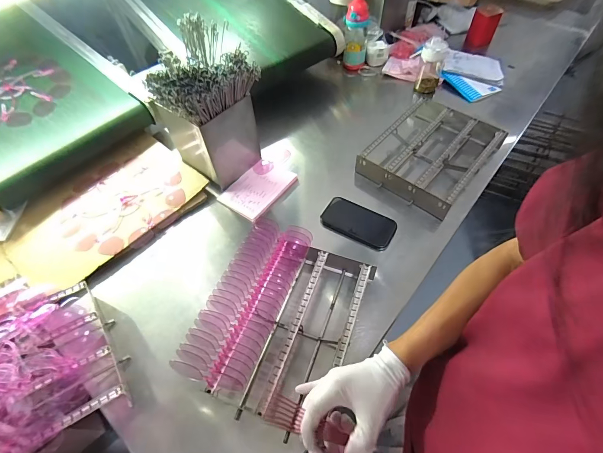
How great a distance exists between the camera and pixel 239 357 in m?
0.585

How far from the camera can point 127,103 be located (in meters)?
0.846

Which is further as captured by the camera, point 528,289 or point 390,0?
point 390,0

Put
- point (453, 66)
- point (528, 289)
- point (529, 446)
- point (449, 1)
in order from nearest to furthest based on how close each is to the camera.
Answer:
point (529, 446) < point (528, 289) < point (453, 66) < point (449, 1)

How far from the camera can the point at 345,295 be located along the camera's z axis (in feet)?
2.118

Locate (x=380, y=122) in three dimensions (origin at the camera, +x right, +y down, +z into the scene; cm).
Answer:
(33.2, -43.5, 132.4)

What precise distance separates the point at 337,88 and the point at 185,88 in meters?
0.650

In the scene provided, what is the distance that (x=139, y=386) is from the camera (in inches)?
22.44

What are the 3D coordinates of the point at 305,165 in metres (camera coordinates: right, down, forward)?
(0.010, -0.163, 0.848)

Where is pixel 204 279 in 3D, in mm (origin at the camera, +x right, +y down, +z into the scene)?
(-204, 112, 666)

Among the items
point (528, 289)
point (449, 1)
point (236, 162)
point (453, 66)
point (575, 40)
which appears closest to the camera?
point (528, 289)

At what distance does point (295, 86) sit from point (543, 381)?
38.53 inches

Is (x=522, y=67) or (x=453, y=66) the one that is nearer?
(x=453, y=66)

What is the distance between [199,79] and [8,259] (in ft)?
1.894

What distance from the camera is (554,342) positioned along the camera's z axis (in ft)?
0.800

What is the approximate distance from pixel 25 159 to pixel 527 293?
0.979 meters

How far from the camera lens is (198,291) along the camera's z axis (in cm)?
65.2

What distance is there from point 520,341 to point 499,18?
4.244ft

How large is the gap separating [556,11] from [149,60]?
1.732 metres

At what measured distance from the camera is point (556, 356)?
23.9 cm

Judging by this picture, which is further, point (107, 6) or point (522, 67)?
point (522, 67)

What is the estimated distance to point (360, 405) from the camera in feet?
1.261

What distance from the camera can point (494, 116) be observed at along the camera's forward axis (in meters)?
1.817
